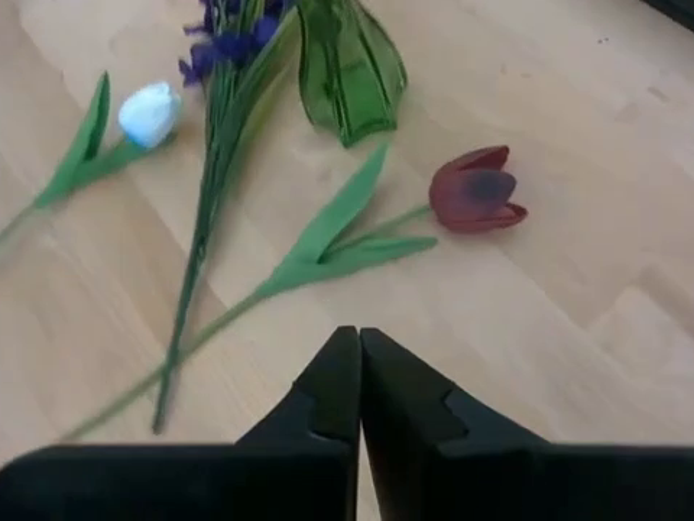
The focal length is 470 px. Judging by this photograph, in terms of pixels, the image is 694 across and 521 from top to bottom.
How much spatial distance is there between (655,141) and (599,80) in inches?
1.81

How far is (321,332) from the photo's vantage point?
0.267 meters

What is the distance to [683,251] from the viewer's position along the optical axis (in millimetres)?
242

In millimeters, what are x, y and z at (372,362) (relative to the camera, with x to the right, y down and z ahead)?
(4, 19, 86)

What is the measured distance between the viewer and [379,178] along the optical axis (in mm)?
281

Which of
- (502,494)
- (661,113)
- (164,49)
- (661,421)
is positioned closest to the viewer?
(502,494)

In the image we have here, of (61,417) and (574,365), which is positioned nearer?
(574,365)

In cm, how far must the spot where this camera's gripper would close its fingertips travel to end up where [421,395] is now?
3.9

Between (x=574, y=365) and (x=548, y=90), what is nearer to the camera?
(x=574, y=365)

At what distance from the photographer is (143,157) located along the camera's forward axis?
320mm

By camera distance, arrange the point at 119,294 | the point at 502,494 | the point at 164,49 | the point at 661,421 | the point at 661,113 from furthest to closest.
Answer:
the point at 164,49 > the point at 119,294 > the point at 661,113 > the point at 661,421 > the point at 502,494

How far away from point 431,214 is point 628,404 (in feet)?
0.440

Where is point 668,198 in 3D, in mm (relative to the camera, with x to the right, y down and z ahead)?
(164, -32, 249)

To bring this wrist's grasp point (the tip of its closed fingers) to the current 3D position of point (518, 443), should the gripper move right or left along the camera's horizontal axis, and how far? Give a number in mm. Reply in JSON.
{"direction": "right", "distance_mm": 18}

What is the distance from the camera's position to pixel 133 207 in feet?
1.026

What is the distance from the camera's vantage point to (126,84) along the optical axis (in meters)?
0.340

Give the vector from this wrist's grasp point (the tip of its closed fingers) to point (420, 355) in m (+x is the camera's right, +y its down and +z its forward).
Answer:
(0.036, 0.032, 0.144)

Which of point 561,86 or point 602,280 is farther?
point 561,86

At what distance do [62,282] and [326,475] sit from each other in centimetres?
33.9

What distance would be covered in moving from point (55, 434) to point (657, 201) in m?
0.376

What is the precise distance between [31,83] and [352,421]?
430 millimetres

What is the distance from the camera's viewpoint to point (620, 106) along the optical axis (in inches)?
10.43

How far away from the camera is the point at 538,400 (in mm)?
238

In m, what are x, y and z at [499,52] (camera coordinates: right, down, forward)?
(0.091, -0.125, 0.286)

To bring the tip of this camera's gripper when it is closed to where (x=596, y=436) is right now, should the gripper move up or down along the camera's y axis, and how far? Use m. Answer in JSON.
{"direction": "down", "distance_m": 0.065}

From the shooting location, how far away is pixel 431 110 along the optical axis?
286mm

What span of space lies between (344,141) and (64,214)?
0.211 meters
